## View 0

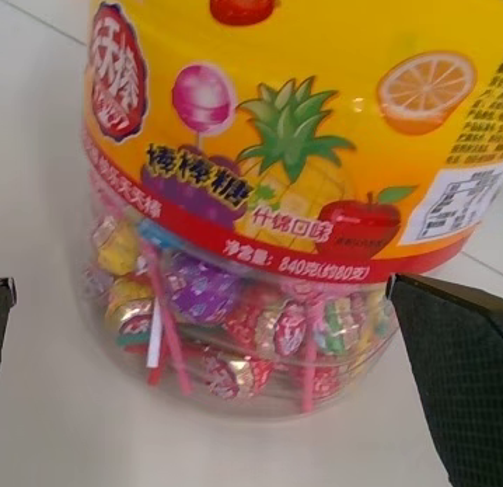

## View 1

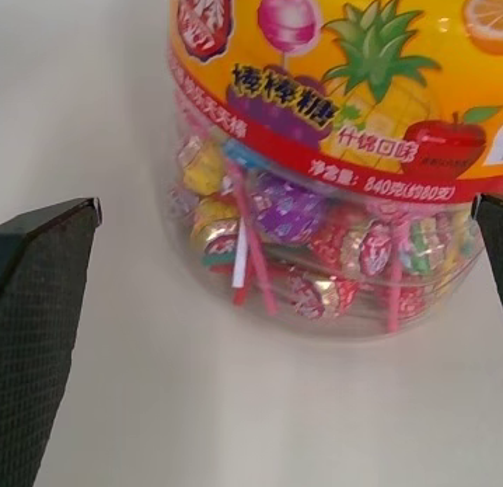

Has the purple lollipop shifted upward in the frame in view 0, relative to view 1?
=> no
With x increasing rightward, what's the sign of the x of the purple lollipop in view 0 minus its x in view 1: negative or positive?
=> negative
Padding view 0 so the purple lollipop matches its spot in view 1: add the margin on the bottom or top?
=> bottom
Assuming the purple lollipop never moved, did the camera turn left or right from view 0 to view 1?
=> left
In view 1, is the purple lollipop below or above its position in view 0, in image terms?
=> above
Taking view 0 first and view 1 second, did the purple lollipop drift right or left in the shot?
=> right
